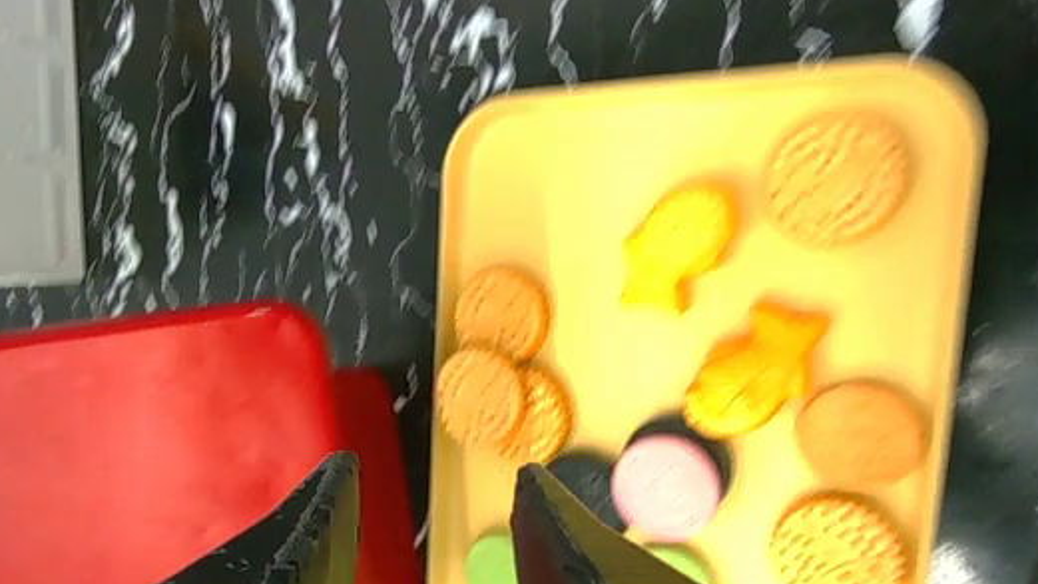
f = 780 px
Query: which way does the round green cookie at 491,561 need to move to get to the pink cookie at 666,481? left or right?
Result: Right
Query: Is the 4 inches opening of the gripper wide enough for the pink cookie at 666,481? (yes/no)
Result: Yes
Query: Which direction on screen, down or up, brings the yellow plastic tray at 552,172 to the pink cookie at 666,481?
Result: Down
